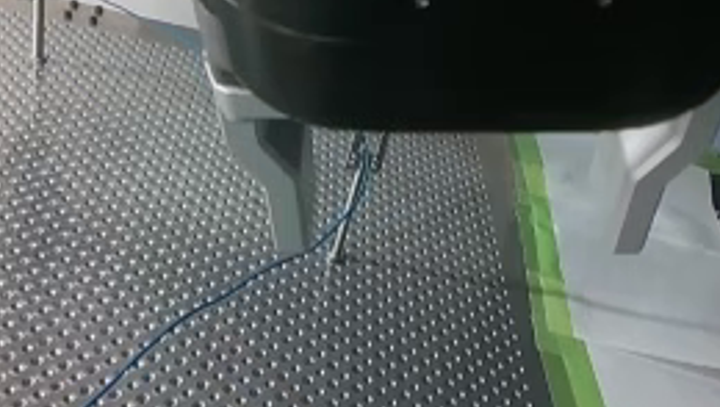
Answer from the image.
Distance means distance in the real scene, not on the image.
| est. distance point (358, 150) to point (56, 45) | 44 cm |
| Distance (point (20, 389), point (134, 109)) | 39 cm |
| point-to-point distance point (34, 203)–point (577, 330) | 51 cm |
| depth reading for point (34, 203) | 76 cm |
| distance camera to point (56, 45) | 98 cm |
